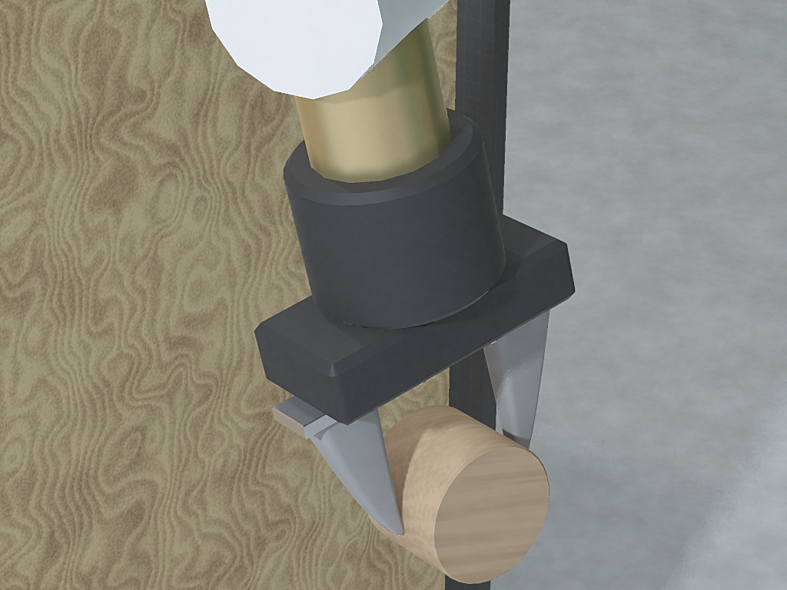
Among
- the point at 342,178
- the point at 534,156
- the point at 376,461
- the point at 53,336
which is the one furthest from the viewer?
the point at 534,156

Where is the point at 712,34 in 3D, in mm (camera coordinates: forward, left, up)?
(3230, -428, 350)

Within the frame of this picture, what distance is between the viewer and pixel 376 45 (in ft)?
2.559

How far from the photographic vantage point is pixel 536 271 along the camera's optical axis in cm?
87.7

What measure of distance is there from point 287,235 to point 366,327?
47.5cm

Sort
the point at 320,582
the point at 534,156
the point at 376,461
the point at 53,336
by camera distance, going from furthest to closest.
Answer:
the point at 534,156 > the point at 320,582 > the point at 53,336 > the point at 376,461

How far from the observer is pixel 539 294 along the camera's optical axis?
88.2 centimetres

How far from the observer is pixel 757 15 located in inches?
129.20

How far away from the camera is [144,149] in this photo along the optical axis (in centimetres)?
118.9

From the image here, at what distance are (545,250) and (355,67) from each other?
128 mm

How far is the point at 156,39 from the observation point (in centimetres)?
116.9

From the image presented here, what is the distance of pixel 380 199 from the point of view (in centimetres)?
82.1

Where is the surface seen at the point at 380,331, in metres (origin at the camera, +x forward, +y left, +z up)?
(0.850, 0.005, -0.013)

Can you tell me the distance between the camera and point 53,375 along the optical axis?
3.879 ft

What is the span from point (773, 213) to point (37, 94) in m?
1.810

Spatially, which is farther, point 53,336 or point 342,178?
point 53,336

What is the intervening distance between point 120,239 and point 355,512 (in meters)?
0.351

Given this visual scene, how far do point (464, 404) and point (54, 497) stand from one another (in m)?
0.667

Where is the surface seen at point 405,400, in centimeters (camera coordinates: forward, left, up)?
(149.6, -0.7, -6.6)

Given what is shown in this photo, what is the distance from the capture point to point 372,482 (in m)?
0.889

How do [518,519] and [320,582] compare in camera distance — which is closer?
[518,519]

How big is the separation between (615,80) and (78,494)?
1968 mm

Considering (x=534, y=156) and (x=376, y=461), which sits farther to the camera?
(x=534, y=156)
